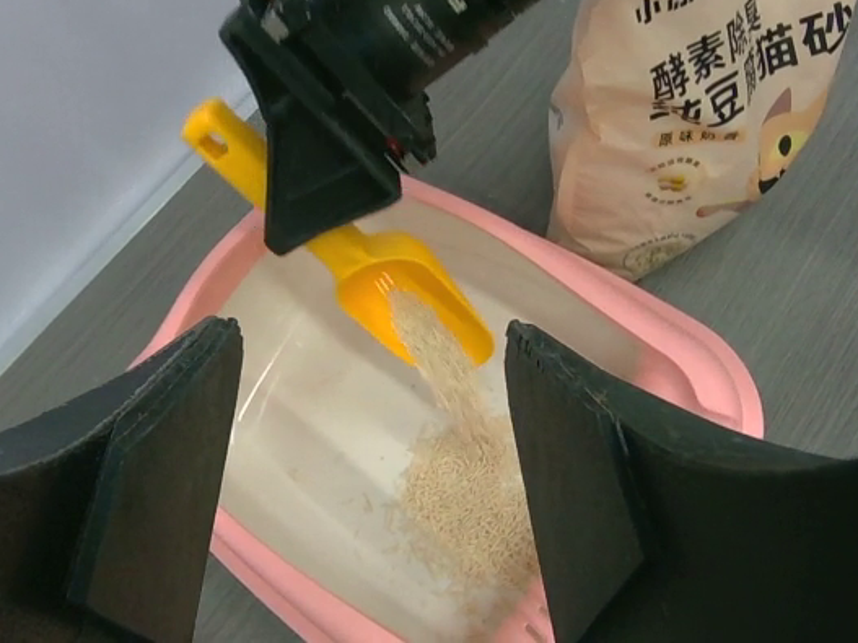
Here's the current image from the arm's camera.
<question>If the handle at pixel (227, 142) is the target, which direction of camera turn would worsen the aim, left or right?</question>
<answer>Right</answer>
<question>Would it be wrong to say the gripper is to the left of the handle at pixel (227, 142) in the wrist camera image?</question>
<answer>Yes</answer>
